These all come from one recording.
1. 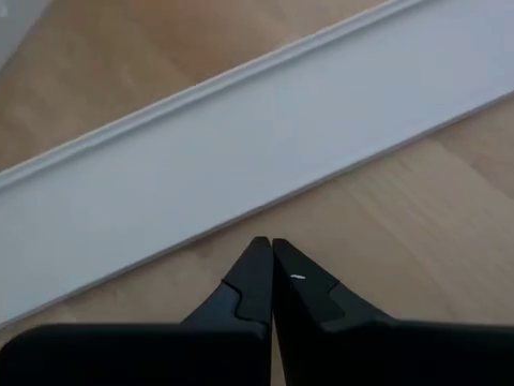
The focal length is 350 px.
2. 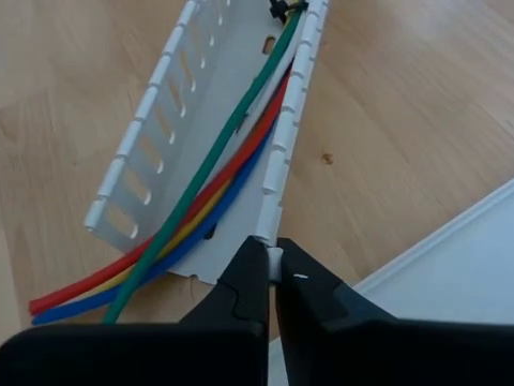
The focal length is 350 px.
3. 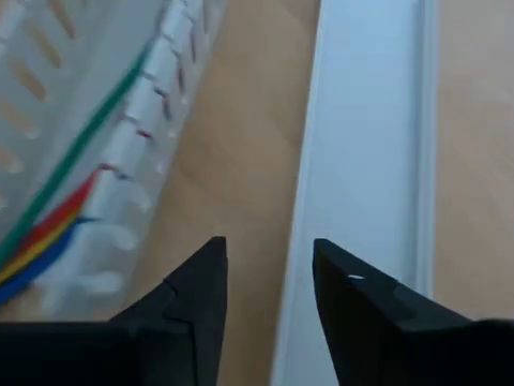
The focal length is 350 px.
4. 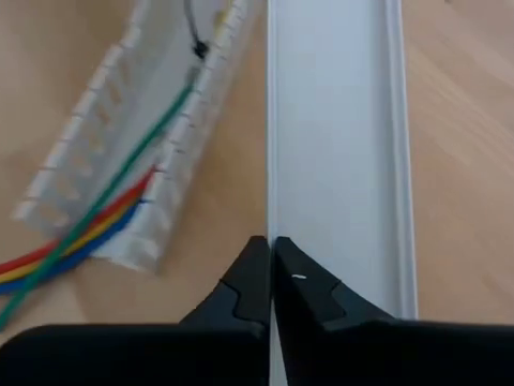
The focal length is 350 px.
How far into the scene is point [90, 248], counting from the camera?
17.4 centimeters.

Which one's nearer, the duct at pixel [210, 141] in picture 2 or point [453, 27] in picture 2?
The duct at pixel [210, 141] in picture 2.

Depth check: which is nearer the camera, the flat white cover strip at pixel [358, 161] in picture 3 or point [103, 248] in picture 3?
Point [103, 248] in picture 3.

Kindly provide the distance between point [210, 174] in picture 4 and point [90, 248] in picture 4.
7.5 centimeters.

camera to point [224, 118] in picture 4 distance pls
21.3 centimeters.

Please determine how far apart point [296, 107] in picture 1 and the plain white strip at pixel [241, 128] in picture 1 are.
2.2 centimeters.

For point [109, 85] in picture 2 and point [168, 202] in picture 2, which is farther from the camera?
Point [109, 85] in picture 2.

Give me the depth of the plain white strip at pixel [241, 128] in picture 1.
13.3 centimeters.

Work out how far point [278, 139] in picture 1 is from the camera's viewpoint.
13.1 centimeters.

